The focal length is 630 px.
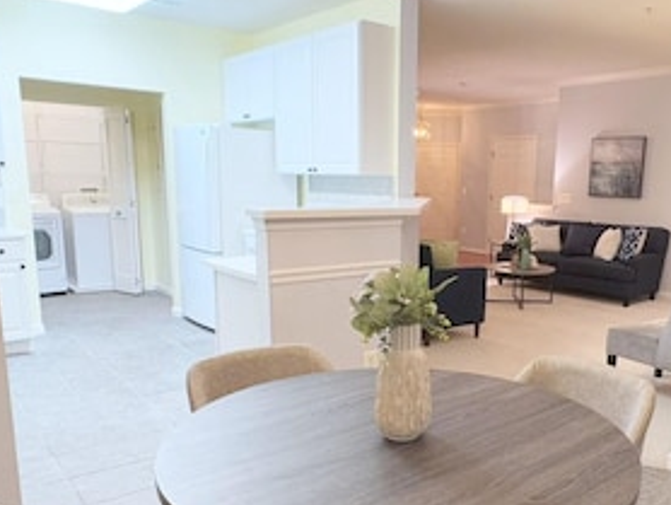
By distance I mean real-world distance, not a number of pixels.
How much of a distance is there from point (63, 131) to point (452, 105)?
224 inches

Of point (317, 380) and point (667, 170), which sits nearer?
point (317, 380)

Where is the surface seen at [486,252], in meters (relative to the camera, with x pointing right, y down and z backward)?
(2.53, 0.03, -10.10)

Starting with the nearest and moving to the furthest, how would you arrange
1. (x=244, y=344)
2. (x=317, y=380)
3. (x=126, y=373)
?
(x=317, y=380), (x=244, y=344), (x=126, y=373)

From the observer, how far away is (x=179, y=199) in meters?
6.02

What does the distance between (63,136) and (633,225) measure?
6768mm

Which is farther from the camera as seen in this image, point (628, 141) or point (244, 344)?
point (628, 141)

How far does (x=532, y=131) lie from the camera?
9.35m

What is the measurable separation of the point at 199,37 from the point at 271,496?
557 cm

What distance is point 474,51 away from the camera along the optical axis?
6.24 meters

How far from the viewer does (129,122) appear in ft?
24.7

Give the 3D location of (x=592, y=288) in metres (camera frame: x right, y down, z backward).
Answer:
(2.89, 0.41, -6.67)

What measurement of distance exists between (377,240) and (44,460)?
1.92m

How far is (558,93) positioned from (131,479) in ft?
24.4

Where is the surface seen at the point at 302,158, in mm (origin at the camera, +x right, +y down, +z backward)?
(-204, -716, -5126)

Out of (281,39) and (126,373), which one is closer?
(126,373)

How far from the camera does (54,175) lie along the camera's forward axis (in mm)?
8031

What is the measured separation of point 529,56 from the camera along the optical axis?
636cm

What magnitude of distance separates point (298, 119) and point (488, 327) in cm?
242

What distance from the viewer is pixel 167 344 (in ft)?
16.8

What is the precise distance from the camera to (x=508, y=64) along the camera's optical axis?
22.3 ft

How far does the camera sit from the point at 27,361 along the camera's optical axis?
477 centimetres

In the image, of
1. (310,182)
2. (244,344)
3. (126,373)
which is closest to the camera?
(244,344)
